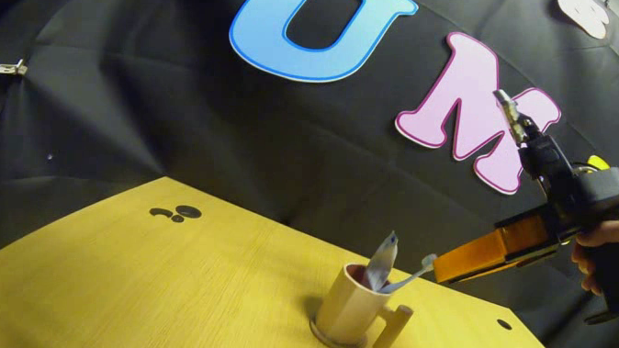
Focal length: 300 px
Looking at this photo, what's the depth of pixel (130,129) in cm? Answer in a sentence.
Answer:
I'd estimate 58.9 centimeters.
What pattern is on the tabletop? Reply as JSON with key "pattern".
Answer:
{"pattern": "wood grain"}
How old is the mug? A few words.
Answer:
Can't tell from the photo
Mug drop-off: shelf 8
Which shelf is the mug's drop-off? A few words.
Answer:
Shelf 8
Which of the table at (125,305) and pixel (258,69) is at the greater distance from the camera? Answer in a sentence.
Answer:
The farther one is pixel (258,69).
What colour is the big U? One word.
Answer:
Blue
